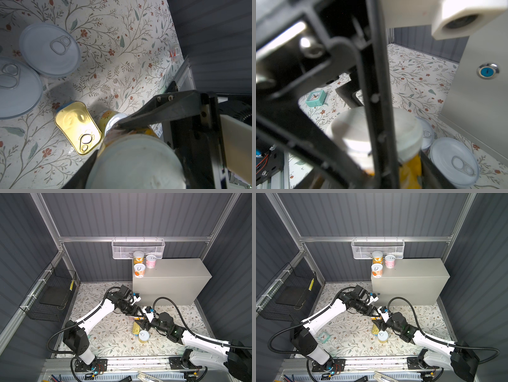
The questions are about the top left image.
Question: Would you say the flat gold-topped tin seen at column 78, row 127 is less than 20 cm from the gripper's fingertips? Return a boolean.
Answer: true

